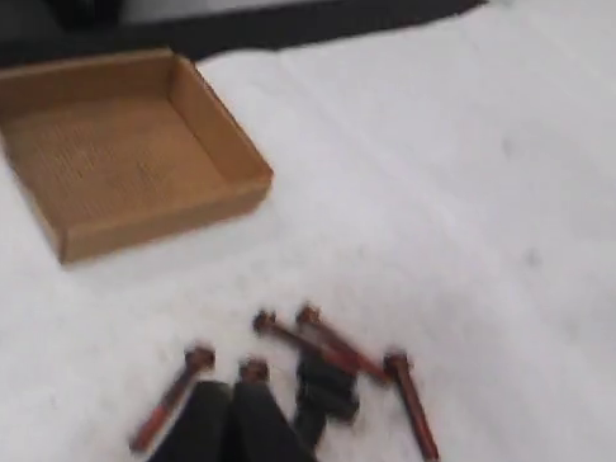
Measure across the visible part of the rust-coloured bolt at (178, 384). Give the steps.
Physical size ~ 7.7 cm
Opposite edges: (129, 447), (208, 348)
Size in pixels = sqrt((208 - 129)**2 + (447 - 348)**2) = 127 px
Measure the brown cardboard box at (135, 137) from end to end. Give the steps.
Physical size ~ 16.3 cm
Opposite edges: (15, 171), (227, 112)
Size in pixels = sqrt((227 - 15)**2 + (171 - 112)**2) = 220 px
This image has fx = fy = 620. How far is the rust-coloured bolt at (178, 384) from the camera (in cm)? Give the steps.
Distance from the camera = focal length * physical size / size in pixels = 620 * 7.7 / 127 = 37.6 cm
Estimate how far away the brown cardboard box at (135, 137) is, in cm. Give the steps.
Distance from the camera = focal length * physical size / size in pixels = 620 * 16.3 / 220 = 45.9 cm
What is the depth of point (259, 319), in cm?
41.2
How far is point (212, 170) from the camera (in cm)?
49.4
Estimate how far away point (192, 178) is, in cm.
49.1
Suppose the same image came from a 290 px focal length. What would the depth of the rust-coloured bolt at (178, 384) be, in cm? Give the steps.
Distance from the camera = focal length * physical size / size in pixels = 290 * 7.7 / 127 = 17.6 cm
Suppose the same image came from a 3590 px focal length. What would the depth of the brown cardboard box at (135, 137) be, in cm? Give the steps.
Distance from the camera = focal length * physical size / size in pixels = 3590 * 16.3 / 220 = 266.0 cm
